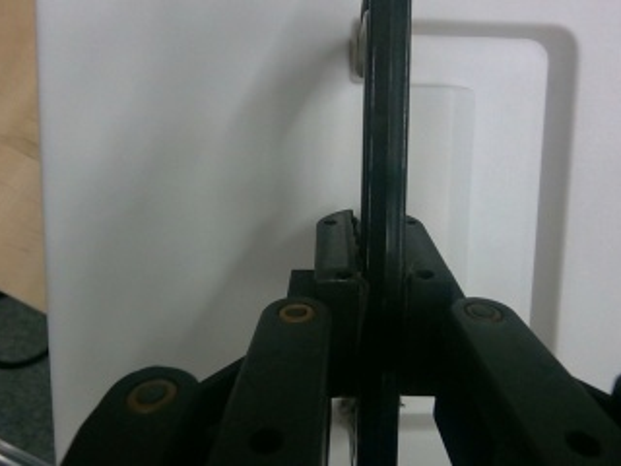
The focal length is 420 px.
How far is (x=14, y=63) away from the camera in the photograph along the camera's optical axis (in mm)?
239

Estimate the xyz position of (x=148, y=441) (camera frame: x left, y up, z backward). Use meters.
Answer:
(0.020, -0.025, -0.052)

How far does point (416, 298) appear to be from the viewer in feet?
0.26

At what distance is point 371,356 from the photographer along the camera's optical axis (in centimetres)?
8.4

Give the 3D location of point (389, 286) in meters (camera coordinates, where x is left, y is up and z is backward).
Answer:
(-0.016, -0.011, -0.083)

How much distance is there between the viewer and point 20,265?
0.808 ft

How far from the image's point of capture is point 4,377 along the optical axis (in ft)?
3.38

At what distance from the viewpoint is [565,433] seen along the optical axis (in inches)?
1.88

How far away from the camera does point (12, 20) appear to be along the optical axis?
237 mm

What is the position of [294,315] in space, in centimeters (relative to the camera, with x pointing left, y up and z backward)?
(0.3, -1.5, -7.5)

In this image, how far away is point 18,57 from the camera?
239mm

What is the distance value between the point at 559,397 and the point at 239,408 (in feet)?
0.14

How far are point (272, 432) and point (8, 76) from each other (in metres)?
0.27

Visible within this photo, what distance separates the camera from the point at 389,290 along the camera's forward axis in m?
0.08
